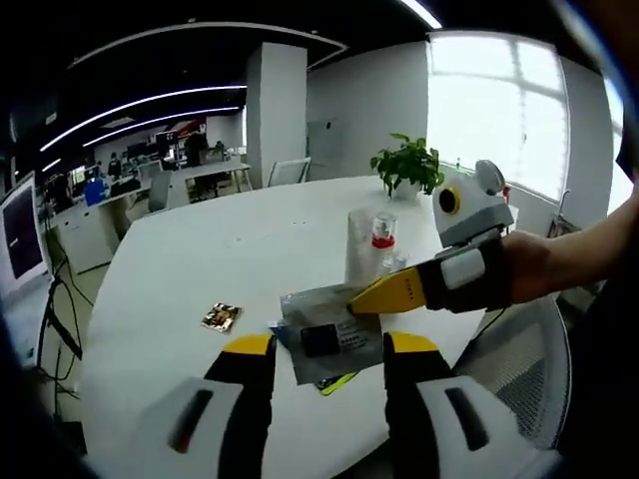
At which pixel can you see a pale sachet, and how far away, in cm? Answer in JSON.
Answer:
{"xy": [331, 323], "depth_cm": 13.0}

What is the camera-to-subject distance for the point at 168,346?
255mm

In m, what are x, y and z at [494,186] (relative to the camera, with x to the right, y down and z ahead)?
(0.166, -0.051, 0.150)

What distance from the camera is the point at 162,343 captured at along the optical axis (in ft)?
0.841

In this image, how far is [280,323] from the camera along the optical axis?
335 millimetres

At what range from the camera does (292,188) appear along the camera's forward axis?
119.4 cm

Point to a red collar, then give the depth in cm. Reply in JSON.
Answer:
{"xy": [383, 241], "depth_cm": 33.7}

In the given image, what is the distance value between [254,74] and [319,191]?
2.593 m

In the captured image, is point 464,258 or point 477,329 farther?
point 477,329

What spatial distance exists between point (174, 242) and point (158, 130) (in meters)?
6.060

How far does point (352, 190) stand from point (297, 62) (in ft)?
8.578

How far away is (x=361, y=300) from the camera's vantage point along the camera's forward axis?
132 mm

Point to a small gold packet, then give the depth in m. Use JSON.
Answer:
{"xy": [220, 317], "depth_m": 0.335}

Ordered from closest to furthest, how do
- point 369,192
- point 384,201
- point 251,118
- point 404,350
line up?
point 404,350
point 384,201
point 369,192
point 251,118

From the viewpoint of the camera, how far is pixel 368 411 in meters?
0.199

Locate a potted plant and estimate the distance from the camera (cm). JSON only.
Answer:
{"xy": [407, 165], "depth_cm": 89.6}

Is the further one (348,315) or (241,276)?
(241,276)

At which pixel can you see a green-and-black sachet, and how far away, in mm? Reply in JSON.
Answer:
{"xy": [338, 382], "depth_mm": 241}

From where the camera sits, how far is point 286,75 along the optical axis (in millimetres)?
2290

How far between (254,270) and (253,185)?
287.8 centimetres

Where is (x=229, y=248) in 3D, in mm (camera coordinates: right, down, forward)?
(-270, 28, 561)

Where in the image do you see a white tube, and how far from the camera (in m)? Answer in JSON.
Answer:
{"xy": [359, 245], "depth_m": 0.307}

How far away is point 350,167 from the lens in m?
3.166
